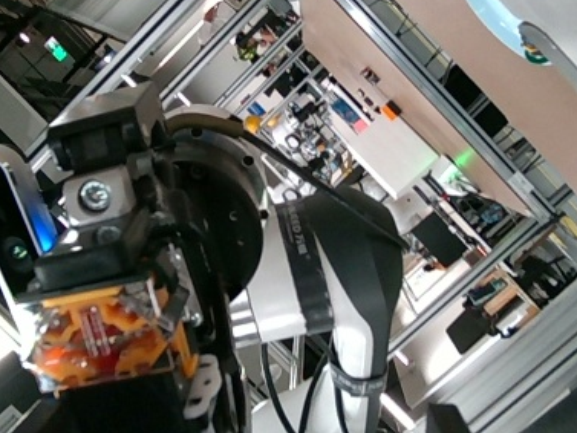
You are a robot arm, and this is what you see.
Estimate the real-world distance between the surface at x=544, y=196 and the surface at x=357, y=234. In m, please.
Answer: My estimate is 1.793 metres.
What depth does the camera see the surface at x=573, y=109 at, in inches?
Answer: Somewhere near 35.1 inches.
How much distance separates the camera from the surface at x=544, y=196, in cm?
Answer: Maybe 197.2 centimetres.
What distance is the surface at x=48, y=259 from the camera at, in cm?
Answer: Around 12.9 centimetres.
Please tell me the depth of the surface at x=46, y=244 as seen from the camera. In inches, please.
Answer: Estimated at 10.6 inches.
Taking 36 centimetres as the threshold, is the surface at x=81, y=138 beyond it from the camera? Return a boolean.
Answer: false
